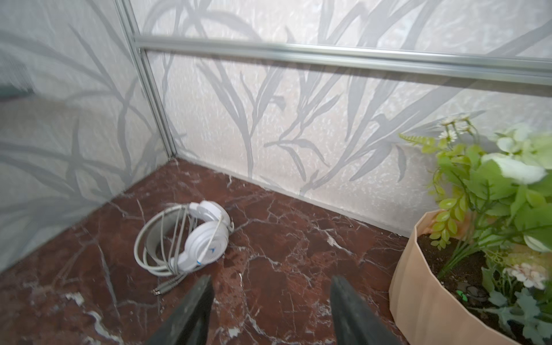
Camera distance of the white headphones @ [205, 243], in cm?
41.0 cm.
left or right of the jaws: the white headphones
Left.
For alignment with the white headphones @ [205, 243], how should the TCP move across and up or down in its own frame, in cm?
Left 12.9 cm / down 22.0 cm.
